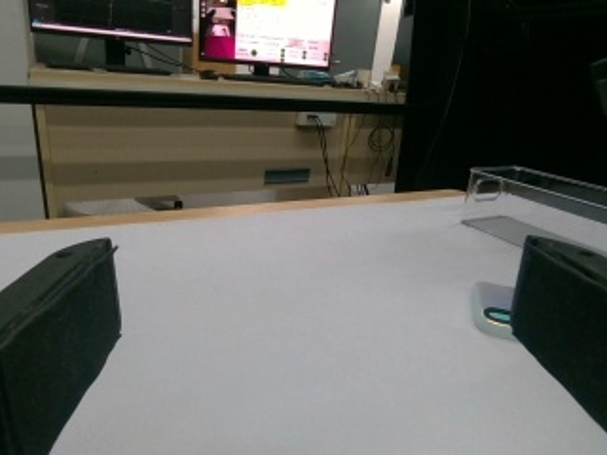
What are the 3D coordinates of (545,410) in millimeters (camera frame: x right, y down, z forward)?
(138, 105, 247)

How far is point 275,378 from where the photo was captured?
246 millimetres

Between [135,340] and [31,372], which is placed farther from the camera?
[135,340]

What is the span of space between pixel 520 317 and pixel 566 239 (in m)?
0.428

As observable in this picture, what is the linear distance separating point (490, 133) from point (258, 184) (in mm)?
888

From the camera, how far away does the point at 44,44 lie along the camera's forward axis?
5.803 feet

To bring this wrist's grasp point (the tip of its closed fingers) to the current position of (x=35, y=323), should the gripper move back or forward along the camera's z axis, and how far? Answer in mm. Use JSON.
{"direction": "back", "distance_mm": 55}

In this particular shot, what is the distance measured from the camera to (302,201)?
66.2cm

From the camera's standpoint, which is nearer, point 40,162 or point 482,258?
point 482,258

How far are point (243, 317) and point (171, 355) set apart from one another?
6.4 cm

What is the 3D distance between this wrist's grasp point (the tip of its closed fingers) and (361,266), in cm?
30.3

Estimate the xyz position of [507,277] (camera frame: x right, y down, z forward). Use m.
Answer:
(0.197, 0.049, 0.416)

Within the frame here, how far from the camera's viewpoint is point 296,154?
5.652 ft

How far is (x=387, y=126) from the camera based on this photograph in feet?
6.170

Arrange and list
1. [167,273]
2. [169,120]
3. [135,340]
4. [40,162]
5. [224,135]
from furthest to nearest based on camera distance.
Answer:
1. [224,135]
2. [169,120]
3. [40,162]
4. [167,273]
5. [135,340]

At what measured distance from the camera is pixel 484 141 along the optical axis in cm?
156.0

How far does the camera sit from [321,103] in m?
1.322

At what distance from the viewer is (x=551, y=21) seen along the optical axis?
129.4cm

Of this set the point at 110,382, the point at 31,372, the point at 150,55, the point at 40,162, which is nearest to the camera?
the point at 31,372

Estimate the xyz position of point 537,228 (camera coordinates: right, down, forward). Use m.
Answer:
(0.263, 0.001, 0.486)

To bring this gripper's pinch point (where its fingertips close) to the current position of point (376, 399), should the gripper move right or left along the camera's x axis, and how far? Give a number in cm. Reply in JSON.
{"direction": "right", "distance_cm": 4.1}

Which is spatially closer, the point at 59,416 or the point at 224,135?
the point at 59,416

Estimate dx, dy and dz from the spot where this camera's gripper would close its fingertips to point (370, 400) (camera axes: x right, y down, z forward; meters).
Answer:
(0.038, 0.091, 0.124)

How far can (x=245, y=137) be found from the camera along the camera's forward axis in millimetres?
1585

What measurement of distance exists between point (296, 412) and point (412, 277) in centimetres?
21.1

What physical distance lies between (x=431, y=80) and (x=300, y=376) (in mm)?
1482

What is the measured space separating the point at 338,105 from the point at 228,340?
1193 mm
